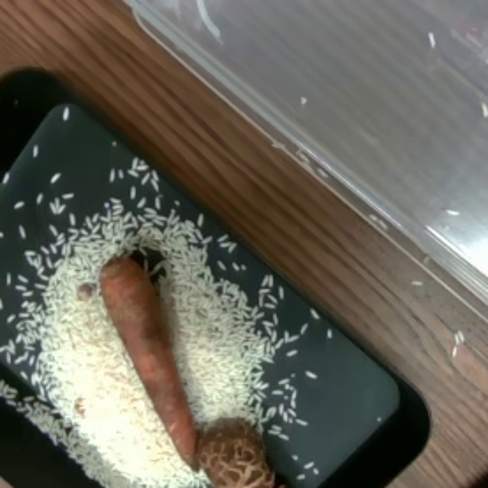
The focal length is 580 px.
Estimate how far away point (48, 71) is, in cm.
30.4
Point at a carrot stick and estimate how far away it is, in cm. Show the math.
Location: (127, 291)
Edge pixels: (115, 260), (193, 466)
Size in the image = sqrt((193 - 115)^2 + (466 - 260)^2) = 220 px
Actual size: about 12.2 cm
Distance = focal length * actual size / size in the image = 580 * 12.2 / 220 = 32.2 cm
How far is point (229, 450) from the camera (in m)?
0.30
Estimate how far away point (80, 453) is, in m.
0.34
